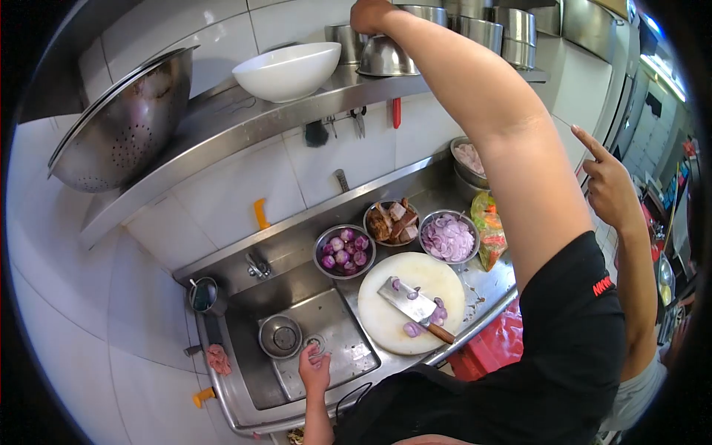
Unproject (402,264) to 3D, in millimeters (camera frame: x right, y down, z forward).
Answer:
(159, 190, 783)

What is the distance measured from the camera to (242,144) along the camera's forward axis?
290 millimetres

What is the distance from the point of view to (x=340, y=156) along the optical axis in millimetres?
770

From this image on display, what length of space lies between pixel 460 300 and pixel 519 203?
0.629 m

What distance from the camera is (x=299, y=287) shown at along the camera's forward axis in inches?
42.62

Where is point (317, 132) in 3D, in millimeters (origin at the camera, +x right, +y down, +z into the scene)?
(-117, -233, 649)

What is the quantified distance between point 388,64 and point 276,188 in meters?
0.546

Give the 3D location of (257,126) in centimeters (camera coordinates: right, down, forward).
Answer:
(-14.1, -11.9, 28.7)

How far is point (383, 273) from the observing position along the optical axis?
2.525ft

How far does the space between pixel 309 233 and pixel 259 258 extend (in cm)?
25.1

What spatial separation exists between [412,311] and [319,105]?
0.643m

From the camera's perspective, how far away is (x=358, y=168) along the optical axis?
0.851 metres

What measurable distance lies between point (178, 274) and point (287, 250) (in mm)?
512

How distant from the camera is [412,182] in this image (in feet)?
3.431

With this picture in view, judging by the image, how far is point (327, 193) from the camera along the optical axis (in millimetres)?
869

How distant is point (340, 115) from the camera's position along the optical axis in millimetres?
662

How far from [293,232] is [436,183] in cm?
71.0

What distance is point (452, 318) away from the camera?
63.1 cm
